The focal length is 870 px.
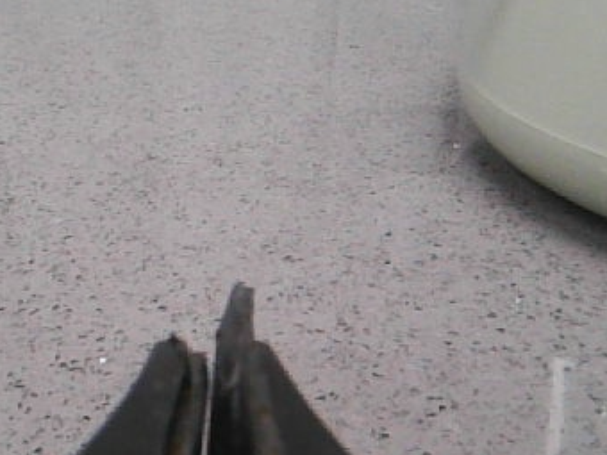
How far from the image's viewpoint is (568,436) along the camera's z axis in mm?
229

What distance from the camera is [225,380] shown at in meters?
0.117

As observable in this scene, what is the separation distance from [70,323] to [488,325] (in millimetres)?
125

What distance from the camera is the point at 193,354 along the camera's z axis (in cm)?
12.4

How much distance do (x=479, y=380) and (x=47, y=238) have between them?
15.3cm

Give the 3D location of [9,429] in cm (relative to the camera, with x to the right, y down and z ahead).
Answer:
(-7.4, 5.1, 21.7)

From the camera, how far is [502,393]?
0.795 ft

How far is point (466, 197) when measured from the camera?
1.142 ft

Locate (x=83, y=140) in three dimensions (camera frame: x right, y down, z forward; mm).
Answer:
(-98, -39, 382)

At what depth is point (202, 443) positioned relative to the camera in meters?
0.117

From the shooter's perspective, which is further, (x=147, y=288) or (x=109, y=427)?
(x=147, y=288)

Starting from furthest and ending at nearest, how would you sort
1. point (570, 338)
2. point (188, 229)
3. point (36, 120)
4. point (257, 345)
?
point (36, 120)
point (188, 229)
point (570, 338)
point (257, 345)

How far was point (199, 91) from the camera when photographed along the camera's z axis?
44.4cm

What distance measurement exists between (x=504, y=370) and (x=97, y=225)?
0.488ft

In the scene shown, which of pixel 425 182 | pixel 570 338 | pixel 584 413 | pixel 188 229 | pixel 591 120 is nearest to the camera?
pixel 584 413

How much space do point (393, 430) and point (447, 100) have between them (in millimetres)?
252

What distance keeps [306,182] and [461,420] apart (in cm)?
14.4

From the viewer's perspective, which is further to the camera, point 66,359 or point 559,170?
point 559,170

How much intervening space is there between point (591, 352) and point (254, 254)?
10.9cm

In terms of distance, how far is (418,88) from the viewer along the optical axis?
45.9 centimetres

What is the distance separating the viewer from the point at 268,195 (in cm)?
34.0

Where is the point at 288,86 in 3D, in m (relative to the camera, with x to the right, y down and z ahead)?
(-0.008, -0.074, 0.455)

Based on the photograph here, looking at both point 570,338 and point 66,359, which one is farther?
point 570,338
